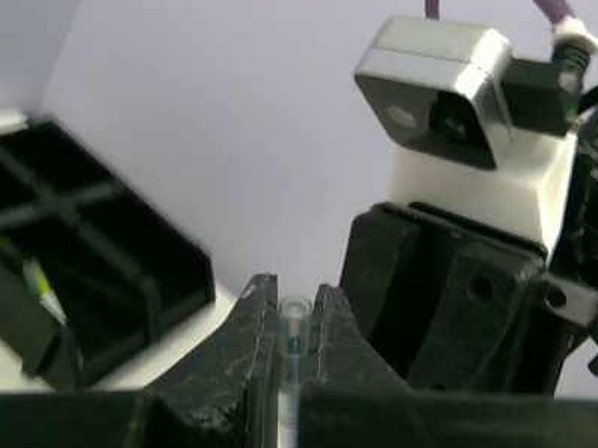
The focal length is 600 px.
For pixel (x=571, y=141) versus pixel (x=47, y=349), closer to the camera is pixel (x=571, y=141).
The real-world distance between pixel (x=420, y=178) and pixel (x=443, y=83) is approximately 4cm.
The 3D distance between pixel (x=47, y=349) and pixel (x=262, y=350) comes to 49cm.
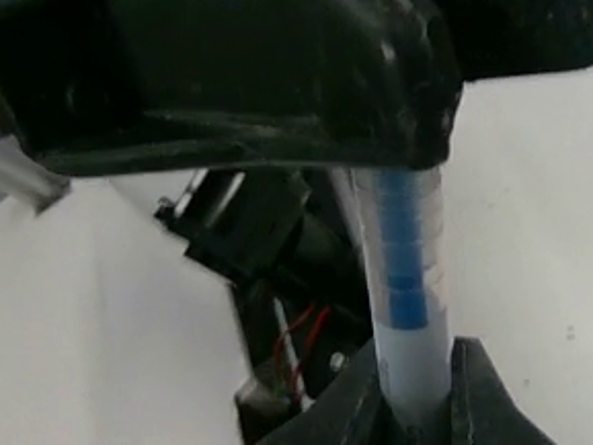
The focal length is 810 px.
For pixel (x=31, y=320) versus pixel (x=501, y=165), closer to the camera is pixel (x=501, y=165).
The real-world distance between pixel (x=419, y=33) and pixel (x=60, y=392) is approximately 70cm.
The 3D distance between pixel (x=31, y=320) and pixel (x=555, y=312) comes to 50cm.
